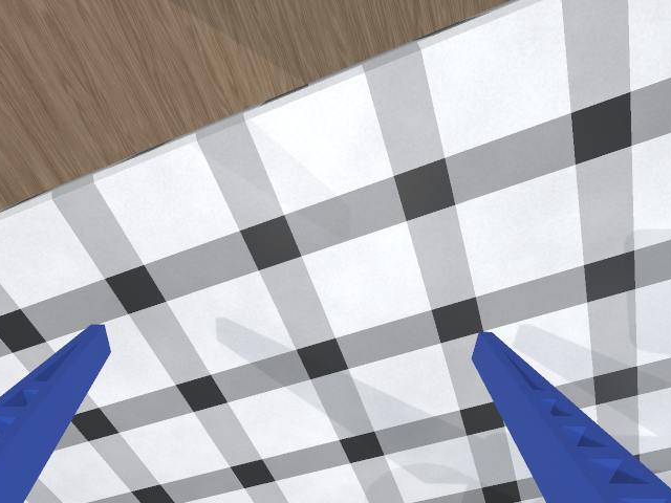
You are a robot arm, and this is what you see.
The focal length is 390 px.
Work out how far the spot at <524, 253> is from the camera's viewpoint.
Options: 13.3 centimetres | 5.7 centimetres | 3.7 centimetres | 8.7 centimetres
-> 13.3 centimetres
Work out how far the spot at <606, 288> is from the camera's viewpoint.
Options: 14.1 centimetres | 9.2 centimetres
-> 14.1 centimetres
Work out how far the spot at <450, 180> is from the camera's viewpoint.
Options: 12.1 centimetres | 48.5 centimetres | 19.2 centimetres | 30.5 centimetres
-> 12.1 centimetres
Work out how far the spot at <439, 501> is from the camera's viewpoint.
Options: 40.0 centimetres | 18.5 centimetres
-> 18.5 centimetres
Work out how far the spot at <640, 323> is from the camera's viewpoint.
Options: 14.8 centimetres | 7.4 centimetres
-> 14.8 centimetres
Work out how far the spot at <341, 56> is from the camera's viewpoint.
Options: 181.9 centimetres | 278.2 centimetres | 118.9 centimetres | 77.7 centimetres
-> 77.7 centimetres
